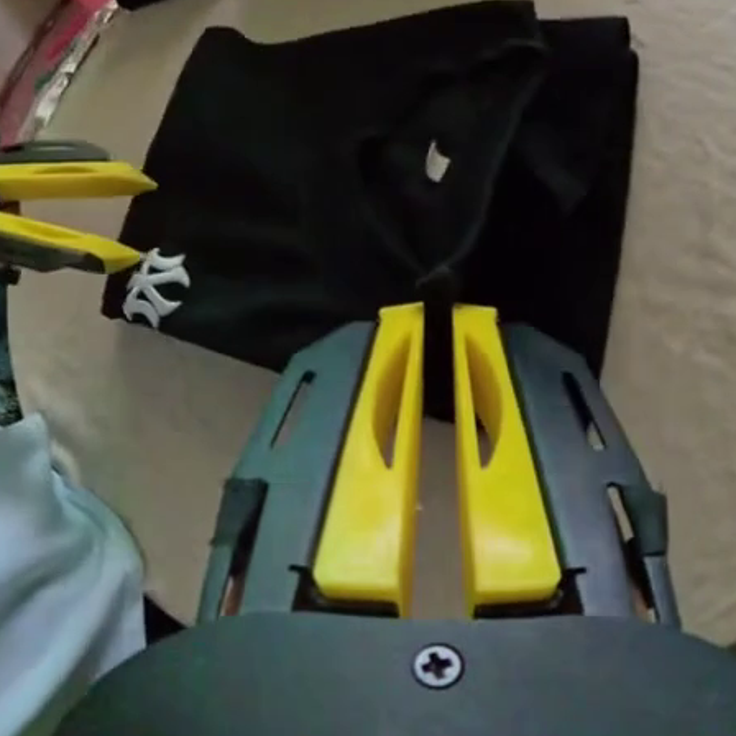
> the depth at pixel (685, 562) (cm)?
22.6 centimetres
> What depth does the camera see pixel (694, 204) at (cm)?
25.0 centimetres
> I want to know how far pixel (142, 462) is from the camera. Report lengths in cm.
45.4 centimetres
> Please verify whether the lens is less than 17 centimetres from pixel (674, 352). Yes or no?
no
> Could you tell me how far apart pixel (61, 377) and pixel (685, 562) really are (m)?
0.705 metres
